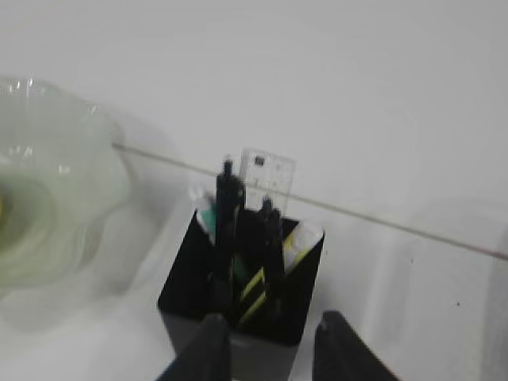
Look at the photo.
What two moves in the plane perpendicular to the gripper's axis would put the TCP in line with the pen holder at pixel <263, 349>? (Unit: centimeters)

Move 0.1 cm to the left and 9.1 cm down.

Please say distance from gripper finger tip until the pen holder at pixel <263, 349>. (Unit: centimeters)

I estimate 13.9 cm.

